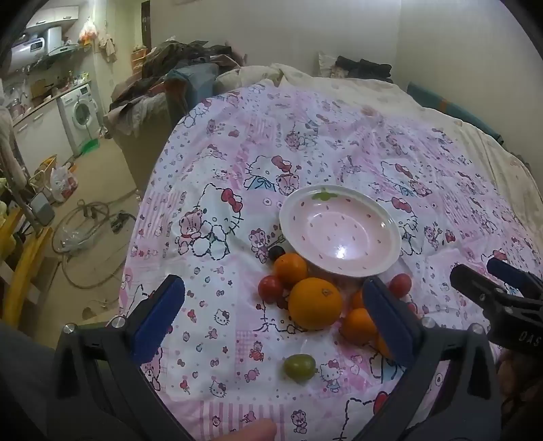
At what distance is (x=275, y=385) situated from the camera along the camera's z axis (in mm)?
159

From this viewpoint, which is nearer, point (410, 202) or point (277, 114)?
point (410, 202)

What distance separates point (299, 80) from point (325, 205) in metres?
0.780

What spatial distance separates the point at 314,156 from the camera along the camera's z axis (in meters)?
0.449

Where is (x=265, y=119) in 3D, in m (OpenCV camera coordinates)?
(-0.021, -0.290, 0.569)

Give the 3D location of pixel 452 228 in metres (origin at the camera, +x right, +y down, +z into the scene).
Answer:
(0.385, 0.022, 0.324)

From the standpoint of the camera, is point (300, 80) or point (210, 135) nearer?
point (210, 135)

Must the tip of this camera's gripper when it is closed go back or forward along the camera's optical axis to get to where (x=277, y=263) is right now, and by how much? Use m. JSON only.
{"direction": "forward", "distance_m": 0.116}

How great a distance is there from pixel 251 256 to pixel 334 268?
10.9cm

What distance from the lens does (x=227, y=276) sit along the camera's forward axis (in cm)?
24.6

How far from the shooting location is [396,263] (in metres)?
0.279

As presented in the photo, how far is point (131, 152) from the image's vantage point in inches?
28.05

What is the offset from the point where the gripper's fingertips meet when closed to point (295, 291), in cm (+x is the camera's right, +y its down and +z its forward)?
(2.4, 4.5, 8.6)

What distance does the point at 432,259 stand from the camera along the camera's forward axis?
28.8 centimetres

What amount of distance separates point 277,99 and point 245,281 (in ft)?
2.165

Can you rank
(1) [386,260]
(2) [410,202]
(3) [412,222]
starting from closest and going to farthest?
(1) [386,260] → (3) [412,222] → (2) [410,202]

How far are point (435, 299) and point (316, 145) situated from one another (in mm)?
426

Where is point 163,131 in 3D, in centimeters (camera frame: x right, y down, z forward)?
(-40.6, -31.9, 65.4)

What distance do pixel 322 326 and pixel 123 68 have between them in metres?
4.178

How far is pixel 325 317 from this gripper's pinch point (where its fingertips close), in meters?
0.108

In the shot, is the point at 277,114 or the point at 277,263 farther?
the point at 277,114

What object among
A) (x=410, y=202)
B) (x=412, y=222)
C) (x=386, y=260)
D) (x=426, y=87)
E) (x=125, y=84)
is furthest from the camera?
(x=426, y=87)

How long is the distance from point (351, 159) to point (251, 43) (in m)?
1.346

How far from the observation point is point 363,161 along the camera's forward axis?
48.2 centimetres

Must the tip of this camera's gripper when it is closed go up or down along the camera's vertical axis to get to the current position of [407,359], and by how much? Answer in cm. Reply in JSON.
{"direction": "down", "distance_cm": 1.7}

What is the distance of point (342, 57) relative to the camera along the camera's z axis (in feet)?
3.977

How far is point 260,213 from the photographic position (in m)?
0.322
